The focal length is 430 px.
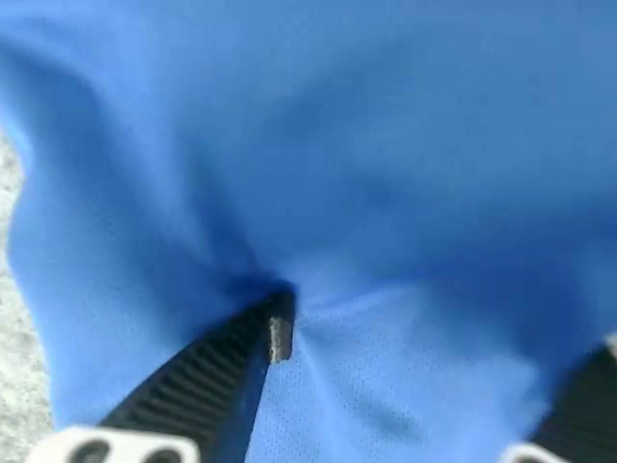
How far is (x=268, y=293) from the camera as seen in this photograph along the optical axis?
131 millimetres

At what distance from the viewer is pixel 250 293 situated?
0.431 ft

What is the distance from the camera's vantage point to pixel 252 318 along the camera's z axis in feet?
0.378

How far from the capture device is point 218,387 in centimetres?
9.2

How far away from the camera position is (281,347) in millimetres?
122

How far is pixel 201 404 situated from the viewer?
8.7 cm

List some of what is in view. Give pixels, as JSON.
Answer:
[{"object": "blue shirt", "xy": [366, 174]}]

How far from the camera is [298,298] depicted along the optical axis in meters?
0.129
